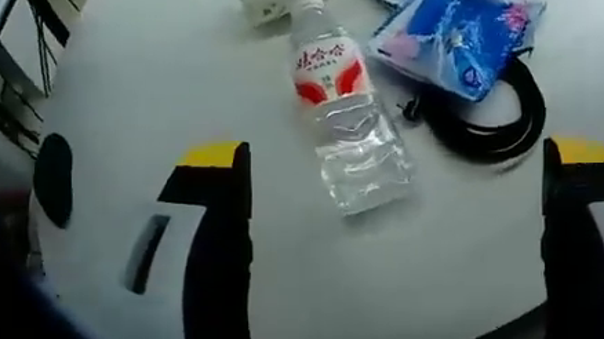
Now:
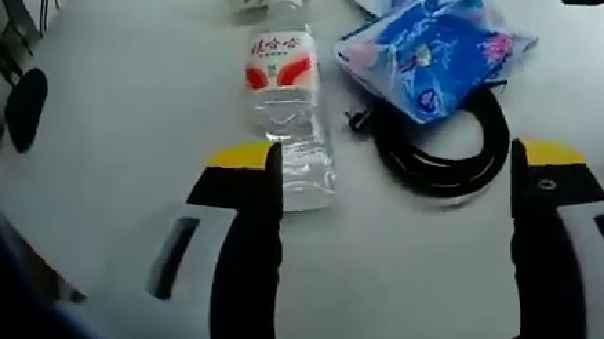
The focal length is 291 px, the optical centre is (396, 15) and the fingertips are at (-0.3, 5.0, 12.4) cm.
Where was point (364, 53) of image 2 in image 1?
[405, 45]
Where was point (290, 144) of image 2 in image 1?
[361, 146]
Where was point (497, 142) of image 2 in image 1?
[532, 105]
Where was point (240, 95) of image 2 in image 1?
[295, 110]
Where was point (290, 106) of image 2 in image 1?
[357, 112]
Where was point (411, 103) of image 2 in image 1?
[459, 83]
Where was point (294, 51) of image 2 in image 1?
[342, 58]
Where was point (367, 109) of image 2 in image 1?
[415, 96]
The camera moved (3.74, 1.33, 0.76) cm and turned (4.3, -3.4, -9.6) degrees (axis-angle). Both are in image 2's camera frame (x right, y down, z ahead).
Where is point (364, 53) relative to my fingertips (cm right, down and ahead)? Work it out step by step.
In image 1: (405, 45)
Lens distortion: small
Corrected for the turn = (405, 45) rotated by (-4.3, 3.4, 9.6) degrees = (415, 70)
Shift in x = 415 - 364 = 51 px
Pixels from centre = 415 - 396 = 19 px
Depth = (focal length * move right - pixels from centre * move ahead) / shift = (291 * 3.74 - 19 * 0.76) / 51 = (1088.34 - 14.44) / 51 = 1073.9 / 51 = 21.1 cm
Right of the camera = (x - centre x) * depth / focal length = (364 - 396) * 21.1 / 291 = -2.3 cm
Down from the camera = (y - centre y) * depth / focal length = (53 - 15) * 21.1 / 291 = 2.8 cm
Offset = (right, down, depth) - fingertips = (-2.3, 2.8, 21.1) - (-0.3, 5.0, 12.4) = (-2.0, -2.2, 8.7) cm
Between the fingers? no
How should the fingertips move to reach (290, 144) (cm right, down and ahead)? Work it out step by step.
In image 1: (361, 146)
Lens distortion: too large to triangulate
Estimated depth ~ 15.1 cm
Right of the camera ~ -6.3 cm
Down from the camera ~ 7.5 cm
Offset = (right, down, depth) - fingertips = (-6.3, 7.5, 15.1) - (-0.3, 5.0, 12.4) = (-6.0, 2.5, 2.7) cm
Between the fingers? no
